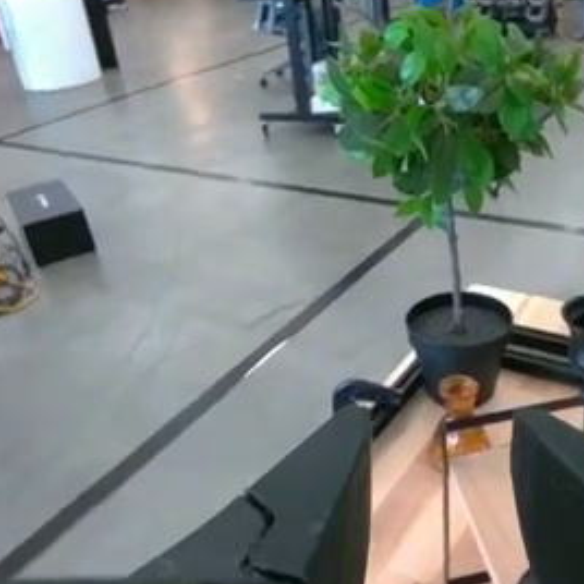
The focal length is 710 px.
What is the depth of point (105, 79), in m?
6.023
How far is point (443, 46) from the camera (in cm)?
59.5
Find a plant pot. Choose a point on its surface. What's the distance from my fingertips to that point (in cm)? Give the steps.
Where the fingertips would meet: pixel (444, 437), depth ≈ 11.0 cm
Plant pot: pixel (463, 351), depth ≈ 76.1 cm
Forward = object depth - fingertip depth = 76.1 - 11.0 = 65.1 cm
Right of the fingertips ≈ 8.0 cm
Down from the fingertips ≈ 2.2 cm
Total distance = √(forward² + right² + down²) = √(65.1² + 8.0² + 2.2²) = 65.6 cm
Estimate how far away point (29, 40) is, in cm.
555.4
